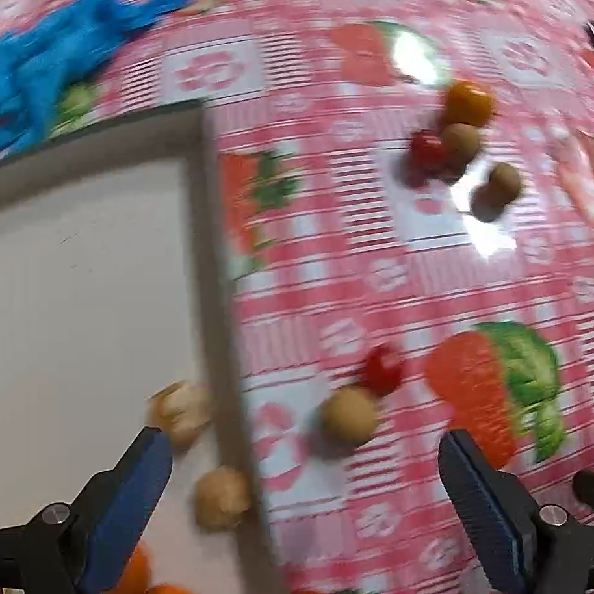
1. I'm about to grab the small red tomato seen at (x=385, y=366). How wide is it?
I'd put it at 0.8 inches.
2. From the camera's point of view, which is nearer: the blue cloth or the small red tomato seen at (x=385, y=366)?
The small red tomato sits closer.
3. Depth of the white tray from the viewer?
It's roughly 7.9 inches from the lens.
